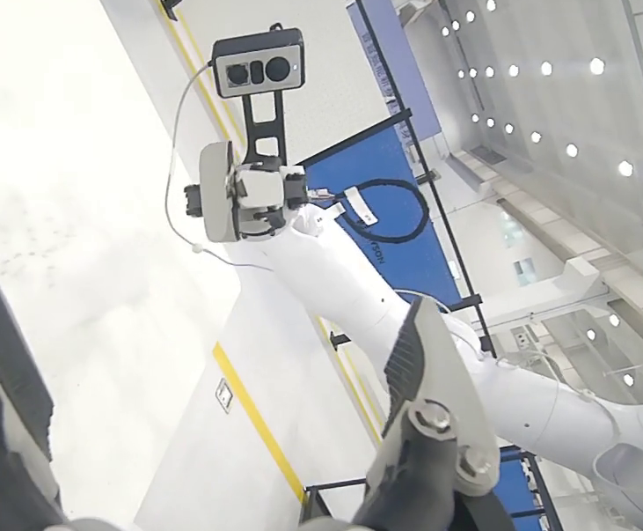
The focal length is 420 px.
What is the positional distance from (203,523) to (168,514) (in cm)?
20.7

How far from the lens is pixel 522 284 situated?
603.7 centimetres

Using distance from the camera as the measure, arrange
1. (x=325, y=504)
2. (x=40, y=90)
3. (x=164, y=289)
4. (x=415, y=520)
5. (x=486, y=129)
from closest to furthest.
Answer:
(x=415, y=520), (x=40, y=90), (x=164, y=289), (x=325, y=504), (x=486, y=129)

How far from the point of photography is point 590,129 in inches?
224.32

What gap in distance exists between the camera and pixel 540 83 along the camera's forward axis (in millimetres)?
6079

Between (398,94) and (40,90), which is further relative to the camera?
(398,94)

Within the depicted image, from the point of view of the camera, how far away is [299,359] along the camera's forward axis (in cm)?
292.2

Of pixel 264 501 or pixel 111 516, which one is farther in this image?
pixel 264 501

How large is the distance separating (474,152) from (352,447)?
202.54 inches

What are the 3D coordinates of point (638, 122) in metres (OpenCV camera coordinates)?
(3.283, -1.485, 5.116)

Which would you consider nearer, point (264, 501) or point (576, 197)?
point (264, 501)

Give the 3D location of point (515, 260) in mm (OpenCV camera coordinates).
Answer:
(2457, -58, 6135)

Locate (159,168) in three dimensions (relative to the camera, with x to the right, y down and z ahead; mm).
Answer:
(-246, -152, 622)

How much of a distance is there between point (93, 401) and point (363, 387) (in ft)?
14.043

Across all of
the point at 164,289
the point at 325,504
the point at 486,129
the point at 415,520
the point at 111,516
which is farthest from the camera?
the point at 486,129

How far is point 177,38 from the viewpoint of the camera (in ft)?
9.281

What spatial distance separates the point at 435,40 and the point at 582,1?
1.814m

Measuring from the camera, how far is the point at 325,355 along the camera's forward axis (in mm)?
3518

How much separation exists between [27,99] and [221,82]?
0.244m

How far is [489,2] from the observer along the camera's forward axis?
245.31 inches

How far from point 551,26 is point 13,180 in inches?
258.66

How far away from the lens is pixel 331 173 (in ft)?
10.543

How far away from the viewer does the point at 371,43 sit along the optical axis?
2.899 meters
